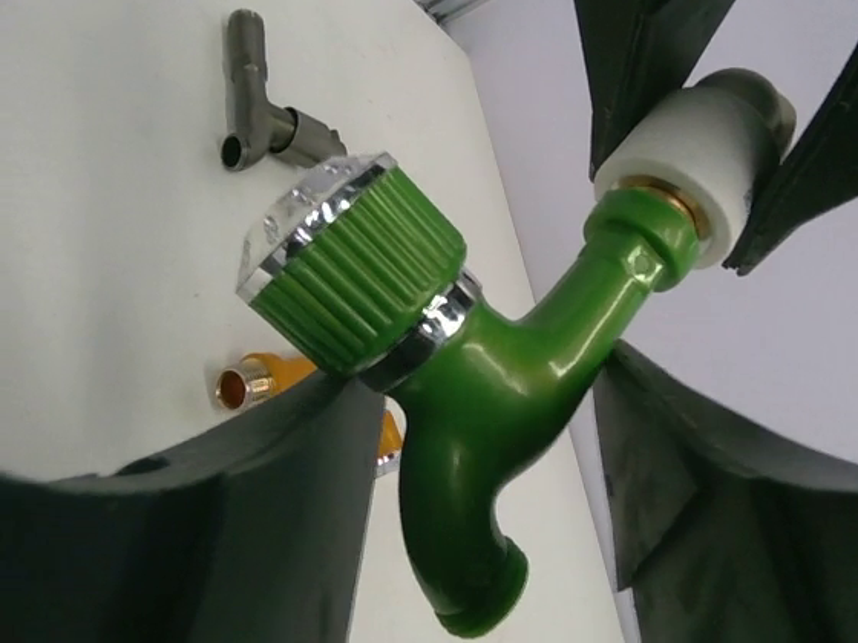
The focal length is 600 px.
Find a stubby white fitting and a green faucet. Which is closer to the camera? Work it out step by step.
Stubby white fitting: pixel (720, 133), depth ≈ 13.9 cm
Green faucet: pixel (353, 264), depth ≈ 10.0 cm
Comparison: 10.0 < 13.9
Answer: green faucet
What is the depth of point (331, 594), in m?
0.101
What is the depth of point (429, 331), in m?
0.107
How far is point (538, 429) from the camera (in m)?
0.115
